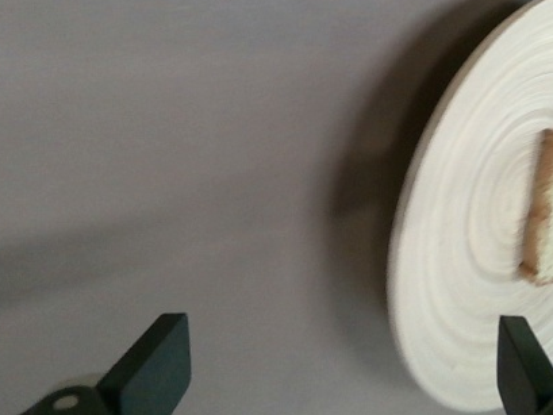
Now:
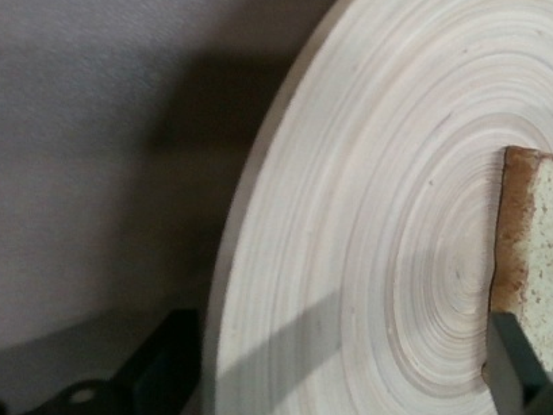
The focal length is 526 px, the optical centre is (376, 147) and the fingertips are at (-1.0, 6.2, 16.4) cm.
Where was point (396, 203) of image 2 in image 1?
[476, 165]
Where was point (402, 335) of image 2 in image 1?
[472, 241]
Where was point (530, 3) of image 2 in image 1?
out of view
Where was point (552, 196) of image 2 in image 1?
out of view
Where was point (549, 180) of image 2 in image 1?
out of view
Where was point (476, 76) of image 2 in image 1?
[529, 88]
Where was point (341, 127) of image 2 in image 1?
[454, 129]
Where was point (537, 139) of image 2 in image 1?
out of view
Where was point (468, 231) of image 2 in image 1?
[516, 182]
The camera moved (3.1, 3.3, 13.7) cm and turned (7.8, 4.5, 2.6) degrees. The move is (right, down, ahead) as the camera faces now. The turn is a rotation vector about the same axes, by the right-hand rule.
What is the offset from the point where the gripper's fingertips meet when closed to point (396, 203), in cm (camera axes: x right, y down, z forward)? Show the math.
Same point in image 1: (476, 165)
Lens distortion: small
Corrected for the turn = (476, 165) rotated by (-7.8, -4.5, -2.6) degrees = (437, 233)
Parallax in x = 437 − 396 = 41 px
Pixels from centre = 437 − 376 = 61 px
Depth = (focal length × move right − pixels from centre × move ahead) ÷ parallax = (526 × 3.1 − 61 × 13.7) ÷ 41 = (1630.6 − 835.7) ÷ 41 = 794.9 ÷ 41 = 19.4 cm
Right of the camera = (x − centre x) × depth ÷ focal length = (396 − 376) × 19.4 ÷ 526 = 0.7 cm
Down from the camera = (y − centre y) × depth ÷ focal length = (203 − 147) × 19.4 ÷ 526 = 2.1 cm
Offset = (right, down, depth) − fingertips = (0.7, 2.1, 19.4) − (-1.0, 6.2, 16.4) = (1.7, -4.1, 3.0) cm
Would the fingertips close on that exact spot? no
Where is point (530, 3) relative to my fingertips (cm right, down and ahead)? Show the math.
Same point in image 1: out of view, so can't triangulate
Depth ≈ 21.1 cm
Right of the camera = (x − centre x) × depth ÷ focal length = (530 − 376) × 21.1 ÷ 526 = 6.2 cm
Down from the camera = (y − centre y) × depth ÷ focal length = (3 − 147) × 21.1 ÷ 526 = -5.8 cm
Offset = (right, down, depth) − fingertips = (6.2, -5.8, 21.1) − (-1.0, 6.2, 16.4) = (7.2, -12.0, 4.7) cm
Would the fingertips close on that exact spot? no
